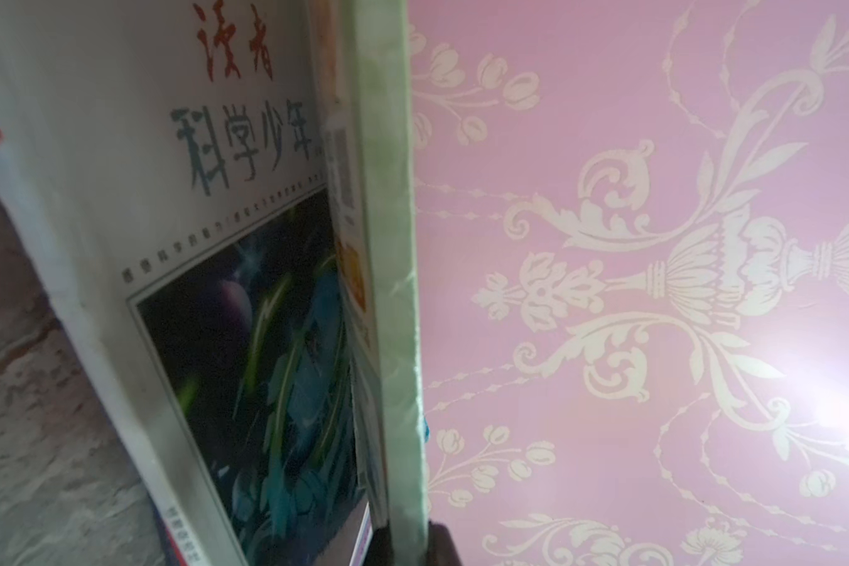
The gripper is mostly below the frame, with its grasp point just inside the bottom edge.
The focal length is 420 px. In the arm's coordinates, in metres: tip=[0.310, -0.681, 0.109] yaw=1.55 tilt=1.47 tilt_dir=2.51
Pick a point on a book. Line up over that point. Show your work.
Book: at (223, 255)
Going straight down, the gripper lands at: (191, 545)
Error right in the picture ≈ -0.016 m (as if seen from straight overhead; perspective puts the point's pixel right of the landing spot)
Error up in the picture ≈ 0.068 m
Picture right, in the arm's axes = (cos(yaw), sin(yaw)) = (cos(1.55), sin(1.55)) = (0.021, 1.000)
Picture up, in the arm's axes = (-sin(yaw), cos(yaw)) = (-1.000, 0.021)
Move = error right · picture right + error up · picture up = -0.016 · (0.021, 1.000) + 0.068 · (-1.000, 0.021) = (-0.068, -0.015) m
New position = tip + move = (0.310, -0.681) + (-0.068, -0.015) = (0.242, -0.696) m
Length of the move = √((-0.068)² + (-0.015)²) = 0.070 m
Lined up before moving (within 0.02 m)? 0.070 ≥ 0.02, so no
